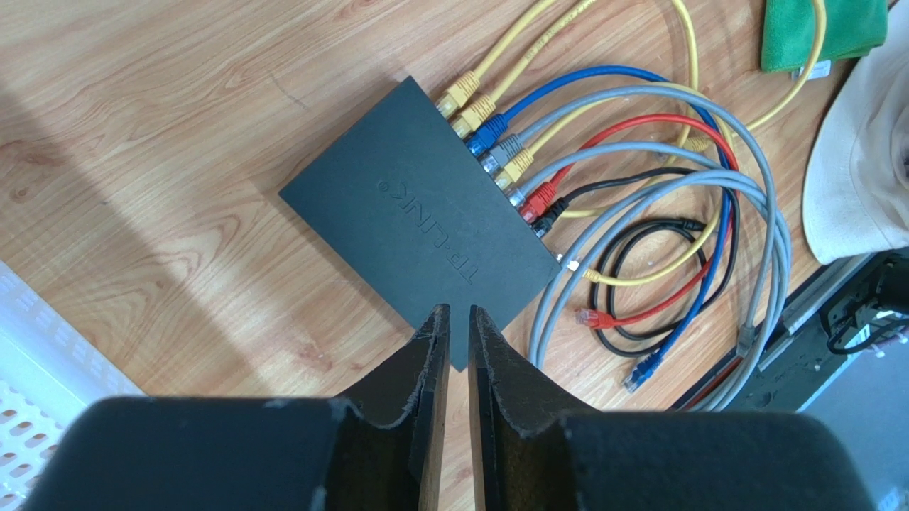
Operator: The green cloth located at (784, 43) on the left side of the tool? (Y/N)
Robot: N.
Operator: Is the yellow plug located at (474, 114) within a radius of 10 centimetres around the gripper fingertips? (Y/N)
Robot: N.
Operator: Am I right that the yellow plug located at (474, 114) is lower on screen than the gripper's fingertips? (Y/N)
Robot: N.
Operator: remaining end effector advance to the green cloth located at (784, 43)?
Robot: 0.294 metres.
